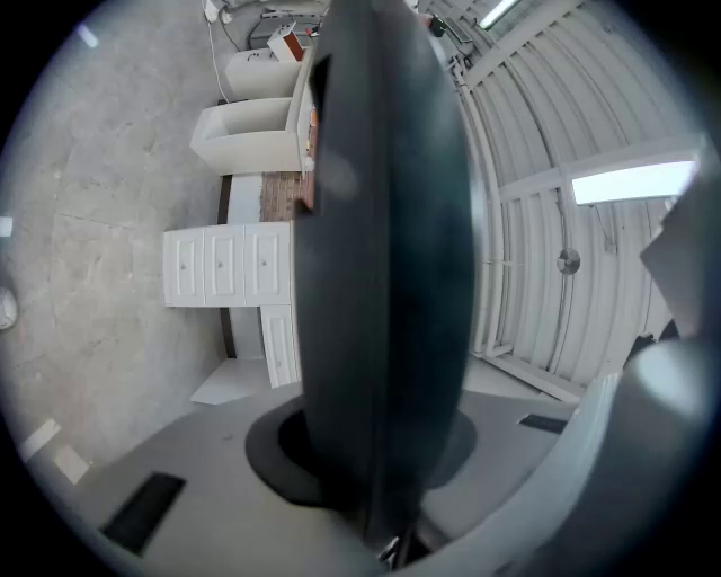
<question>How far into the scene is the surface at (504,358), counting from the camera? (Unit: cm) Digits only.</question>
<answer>138.3</answer>
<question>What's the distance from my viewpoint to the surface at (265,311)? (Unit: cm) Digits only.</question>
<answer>72.0</answer>
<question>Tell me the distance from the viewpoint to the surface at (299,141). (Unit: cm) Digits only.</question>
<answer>83.3</answer>
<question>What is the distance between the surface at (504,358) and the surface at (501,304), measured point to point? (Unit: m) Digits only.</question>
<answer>0.571</answer>
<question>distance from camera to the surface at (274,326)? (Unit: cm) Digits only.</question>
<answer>73.5</answer>
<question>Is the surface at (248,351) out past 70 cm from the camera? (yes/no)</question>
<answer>Yes</answer>
